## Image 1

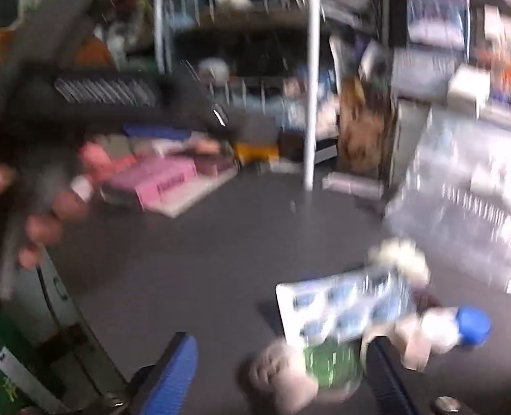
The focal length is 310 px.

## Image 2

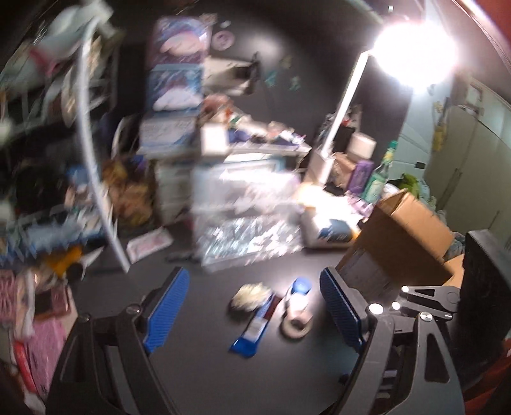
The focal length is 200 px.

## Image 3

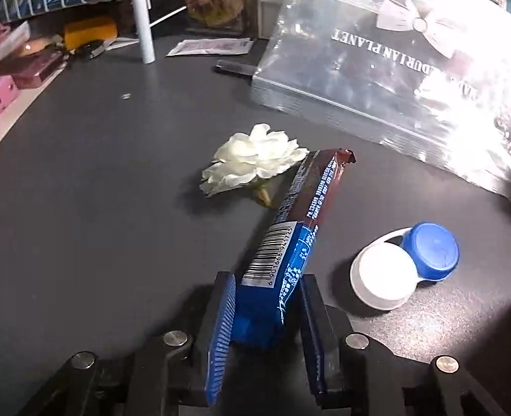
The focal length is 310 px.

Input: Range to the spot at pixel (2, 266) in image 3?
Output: Approximately 13.4 cm
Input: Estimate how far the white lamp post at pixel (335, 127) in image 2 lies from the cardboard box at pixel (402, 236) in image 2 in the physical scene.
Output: Approximately 35.0 cm
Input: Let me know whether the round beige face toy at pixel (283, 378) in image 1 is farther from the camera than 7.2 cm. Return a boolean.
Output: True
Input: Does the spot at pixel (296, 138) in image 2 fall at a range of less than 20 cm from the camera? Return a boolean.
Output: False
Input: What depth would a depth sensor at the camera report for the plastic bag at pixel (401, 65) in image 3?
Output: Approximately 19.2 cm
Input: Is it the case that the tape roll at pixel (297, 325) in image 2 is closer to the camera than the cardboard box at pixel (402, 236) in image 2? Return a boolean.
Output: False
